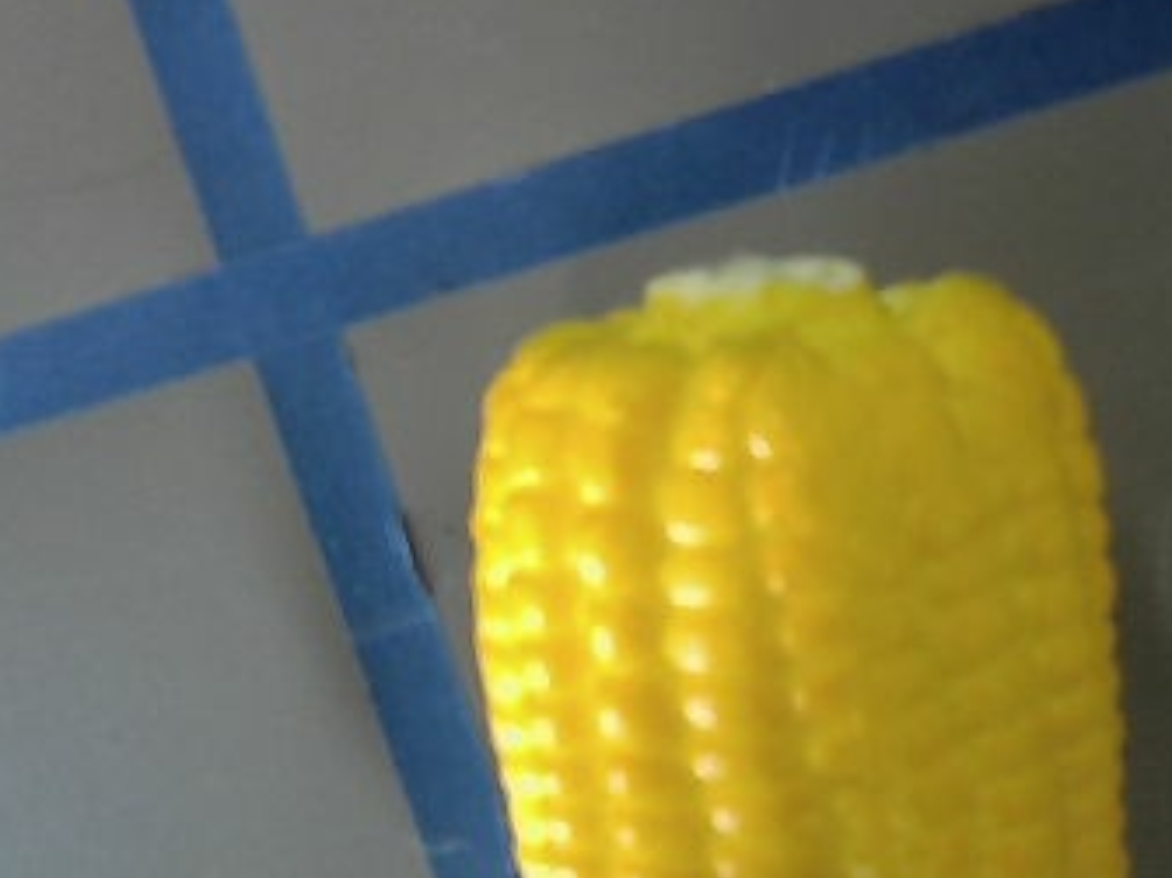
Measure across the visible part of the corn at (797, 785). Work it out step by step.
Physical size ≈ 4.8 cm
Endpoints: (507, 802), (1122, 768)
Size in the image = √((1122 − 507)² + (802 − 768)²) = 616 px
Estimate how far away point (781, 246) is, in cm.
16.6
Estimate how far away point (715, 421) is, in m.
0.112
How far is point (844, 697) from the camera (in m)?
0.113
